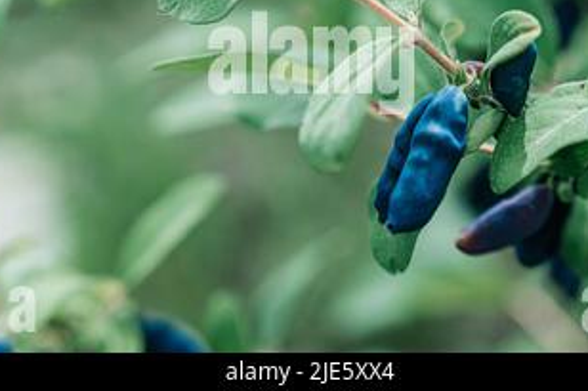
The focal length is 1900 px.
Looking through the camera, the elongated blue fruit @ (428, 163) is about 0.27 m away.
